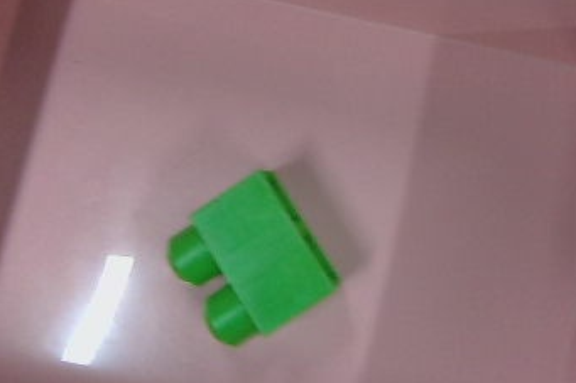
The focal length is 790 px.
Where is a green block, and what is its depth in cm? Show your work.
Pixel: (249, 237)
Endpoints: (211, 202), (286, 322)
Apparent size = sqrt((286 - 211)^2 + (322 - 202)^2) = 142 px
Physical size: about 6.1 cm
Depth = focal length * physical size / apparent size = 790 * 6.1 / 142 = 33.9 cm
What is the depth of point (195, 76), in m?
0.39
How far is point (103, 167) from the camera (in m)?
0.38
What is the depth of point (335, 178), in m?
0.38
